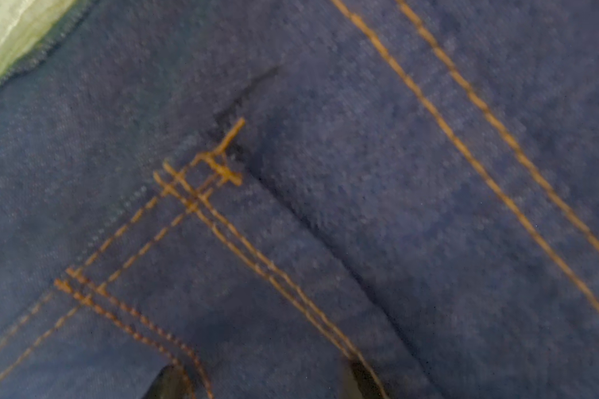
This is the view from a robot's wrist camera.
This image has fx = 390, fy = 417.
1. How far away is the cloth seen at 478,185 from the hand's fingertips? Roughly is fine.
The gap between the jaw tips and the cloth seen at 478,185 is about 0.07 meters.
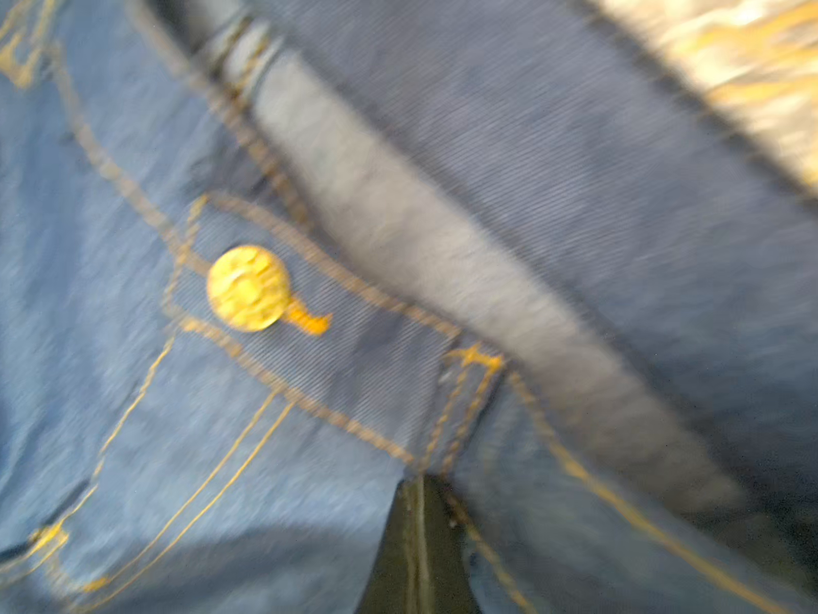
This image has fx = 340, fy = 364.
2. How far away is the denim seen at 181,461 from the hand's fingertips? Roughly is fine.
The gap between the jaw tips and the denim seen at 181,461 is about 0.08 meters.
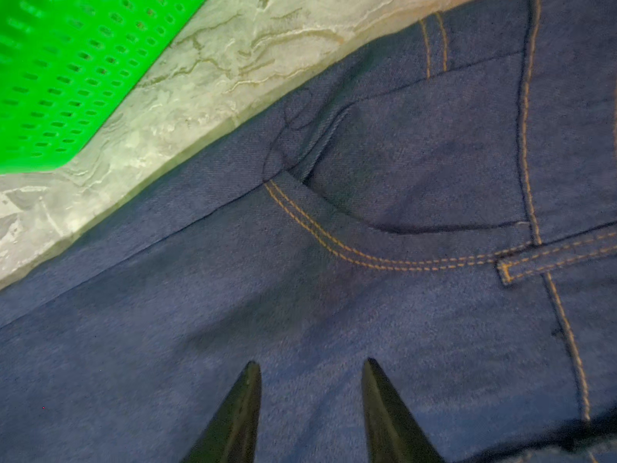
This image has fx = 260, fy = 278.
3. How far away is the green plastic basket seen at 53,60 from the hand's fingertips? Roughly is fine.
The gap between the jaw tips and the green plastic basket seen at 53,60 is about 0.16 meters.
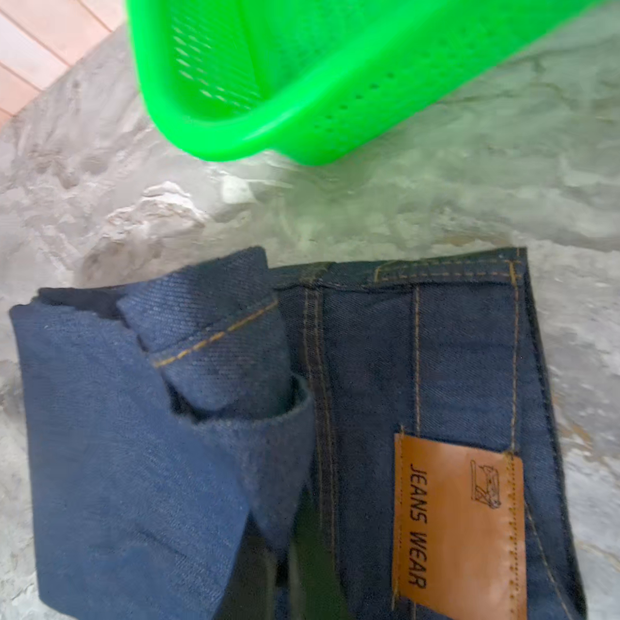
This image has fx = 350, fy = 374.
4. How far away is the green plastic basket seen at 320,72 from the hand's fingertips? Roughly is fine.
The gap between the jaw tips and the green plastic basket seen at 320,72 is about 0.13 meters.
